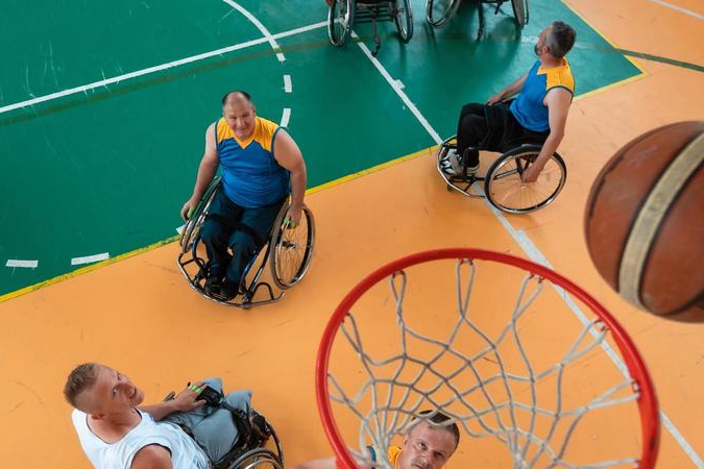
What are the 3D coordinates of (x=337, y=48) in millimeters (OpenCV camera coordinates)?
(-137, -1521, 6256)

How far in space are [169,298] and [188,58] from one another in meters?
2.32

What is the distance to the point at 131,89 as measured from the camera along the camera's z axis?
5701mm

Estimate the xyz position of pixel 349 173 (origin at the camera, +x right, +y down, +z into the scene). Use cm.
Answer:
(-3, -42, 536)

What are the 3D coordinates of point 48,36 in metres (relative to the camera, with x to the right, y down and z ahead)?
(-2.49, -1.61, 6.05)

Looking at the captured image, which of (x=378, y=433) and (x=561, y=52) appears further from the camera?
(x=561, y=52)

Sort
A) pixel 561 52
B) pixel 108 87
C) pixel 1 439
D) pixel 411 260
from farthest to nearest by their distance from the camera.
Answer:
pixel 108 87
pixel 561 52
pixel 1 439
pixel 411 260

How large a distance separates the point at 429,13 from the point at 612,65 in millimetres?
1585

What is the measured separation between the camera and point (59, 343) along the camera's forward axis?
4.23m

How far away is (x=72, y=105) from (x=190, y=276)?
1.90 m

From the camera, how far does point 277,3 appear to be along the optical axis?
6.59 m

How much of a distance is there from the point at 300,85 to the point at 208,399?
121 inches

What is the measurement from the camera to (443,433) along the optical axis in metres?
2.69

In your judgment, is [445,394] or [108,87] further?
[108,87]

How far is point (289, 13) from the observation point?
651 centimetres

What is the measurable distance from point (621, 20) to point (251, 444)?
207 inches

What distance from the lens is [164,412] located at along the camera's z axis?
338 cm

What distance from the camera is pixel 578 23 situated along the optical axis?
6.81 meters

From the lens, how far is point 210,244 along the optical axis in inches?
170

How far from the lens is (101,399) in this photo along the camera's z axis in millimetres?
2776

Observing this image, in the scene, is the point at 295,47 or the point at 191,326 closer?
the point at 191,326

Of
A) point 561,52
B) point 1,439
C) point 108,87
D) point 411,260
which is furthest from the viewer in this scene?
point 108,87

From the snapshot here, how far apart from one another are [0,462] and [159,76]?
3209 mm
